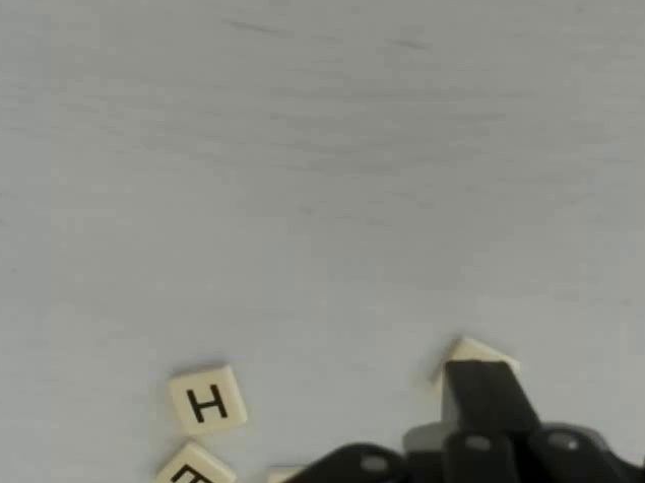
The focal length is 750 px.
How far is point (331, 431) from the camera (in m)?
0.218
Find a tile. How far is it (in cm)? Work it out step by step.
Position in the image: (205, 399)
Opposite edges: (176, 411), (239, 390)
Span in pixels = √((239 - 176)² + (411 - 390)²) = 66 px
Actual span ≈ 2.0 cm
Depth = focal length × actual span / span in pixels = 750 × 2.0 / 66 = 22.7 cm
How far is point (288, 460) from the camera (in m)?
0.223
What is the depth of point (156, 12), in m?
0.172
